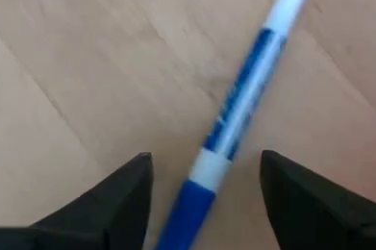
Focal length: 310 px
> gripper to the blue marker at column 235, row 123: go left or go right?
right
